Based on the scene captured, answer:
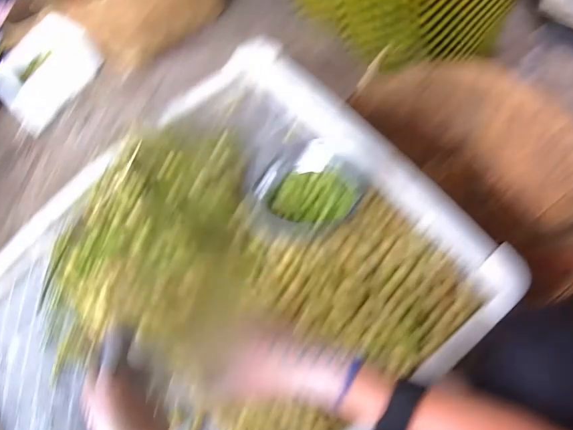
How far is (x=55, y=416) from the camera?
0.491 metres

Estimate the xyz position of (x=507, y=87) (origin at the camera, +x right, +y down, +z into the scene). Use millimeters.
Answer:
(476, -299, 793)

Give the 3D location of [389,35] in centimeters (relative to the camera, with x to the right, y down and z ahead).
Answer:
(19.7, -38.1, 78.5)

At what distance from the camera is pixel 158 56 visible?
1.332 m

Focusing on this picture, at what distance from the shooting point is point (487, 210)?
0.854m

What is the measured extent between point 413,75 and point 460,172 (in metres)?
0.263

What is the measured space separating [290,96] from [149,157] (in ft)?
0.797

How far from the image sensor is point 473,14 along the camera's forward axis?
767mm

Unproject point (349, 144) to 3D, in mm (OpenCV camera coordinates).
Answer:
(87, -101, 574)

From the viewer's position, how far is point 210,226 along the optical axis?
553 millimetres

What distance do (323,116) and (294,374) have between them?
413 millimetres

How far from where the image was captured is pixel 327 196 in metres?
0.552

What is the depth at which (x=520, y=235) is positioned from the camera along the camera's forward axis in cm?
76.8

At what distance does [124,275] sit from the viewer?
1.619ft

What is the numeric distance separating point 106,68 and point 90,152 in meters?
0.342

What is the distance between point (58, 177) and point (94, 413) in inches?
42.44

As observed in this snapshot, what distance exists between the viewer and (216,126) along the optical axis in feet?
2.109
